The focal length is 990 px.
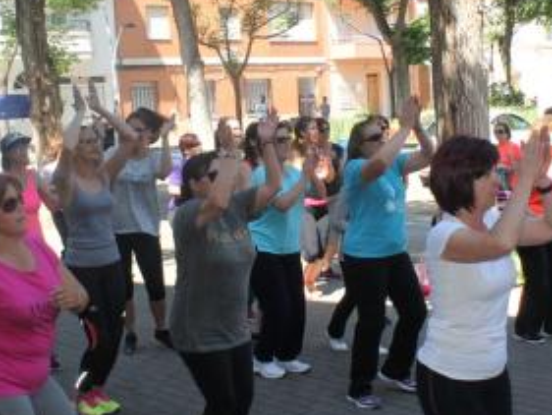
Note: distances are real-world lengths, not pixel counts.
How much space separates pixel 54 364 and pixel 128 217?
1.23 meters

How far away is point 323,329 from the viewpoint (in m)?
8.66

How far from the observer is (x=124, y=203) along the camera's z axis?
306 inches

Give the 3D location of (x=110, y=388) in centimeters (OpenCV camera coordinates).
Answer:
(-115, 126, 708)

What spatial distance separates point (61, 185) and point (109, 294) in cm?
74

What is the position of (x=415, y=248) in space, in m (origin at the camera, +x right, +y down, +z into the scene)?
(1.80, 0.53, 12.86)

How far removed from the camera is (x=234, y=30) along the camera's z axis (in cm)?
4628

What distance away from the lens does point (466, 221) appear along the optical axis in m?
3.83

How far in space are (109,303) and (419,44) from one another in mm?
37597

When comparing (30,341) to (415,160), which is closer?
(30,341)

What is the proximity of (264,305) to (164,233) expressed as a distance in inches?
353

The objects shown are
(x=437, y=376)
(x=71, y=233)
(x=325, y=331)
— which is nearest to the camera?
(x=437, y=376)

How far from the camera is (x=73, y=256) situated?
6291 millimetres

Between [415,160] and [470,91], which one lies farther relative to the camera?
[470,91]

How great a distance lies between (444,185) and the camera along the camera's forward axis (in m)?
3.81

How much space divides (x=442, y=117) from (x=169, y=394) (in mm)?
3646

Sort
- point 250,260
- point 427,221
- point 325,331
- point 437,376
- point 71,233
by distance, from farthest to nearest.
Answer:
point 427,221, point 325,331, point 71,233, point 250,260, point 437,376

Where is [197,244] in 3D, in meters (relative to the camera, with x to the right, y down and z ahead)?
(-0.38, 0.18, 4.80)

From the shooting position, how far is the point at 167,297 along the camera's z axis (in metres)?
10.3

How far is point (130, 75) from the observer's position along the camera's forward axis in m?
44.1

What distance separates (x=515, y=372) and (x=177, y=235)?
318 centimetres

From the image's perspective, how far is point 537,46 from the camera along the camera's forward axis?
64518 mm

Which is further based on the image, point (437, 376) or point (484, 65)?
point (484, 65)
